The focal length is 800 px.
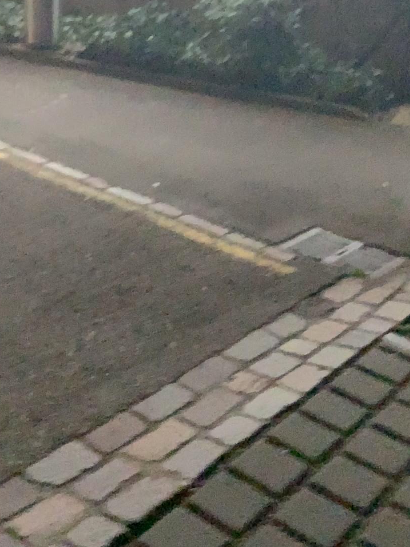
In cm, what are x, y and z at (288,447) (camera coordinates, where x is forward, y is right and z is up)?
(244, 25, -51)

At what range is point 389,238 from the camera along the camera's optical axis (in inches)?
166

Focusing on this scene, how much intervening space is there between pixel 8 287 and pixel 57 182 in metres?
1.33

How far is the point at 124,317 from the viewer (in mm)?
3122

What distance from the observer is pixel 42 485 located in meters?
2.18

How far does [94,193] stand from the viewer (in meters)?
4.30

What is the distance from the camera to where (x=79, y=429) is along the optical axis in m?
2.45

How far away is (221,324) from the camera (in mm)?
3160

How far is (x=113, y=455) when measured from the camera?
7.66ft

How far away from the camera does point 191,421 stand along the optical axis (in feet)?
8.31

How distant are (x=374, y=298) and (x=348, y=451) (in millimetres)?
1182

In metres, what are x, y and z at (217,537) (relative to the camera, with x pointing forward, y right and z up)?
(2.05, 0.03, -0.65)

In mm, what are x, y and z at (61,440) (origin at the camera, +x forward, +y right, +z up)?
(2381, -423, -487)

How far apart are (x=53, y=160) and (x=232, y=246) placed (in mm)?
1469

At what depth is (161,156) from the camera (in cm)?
487
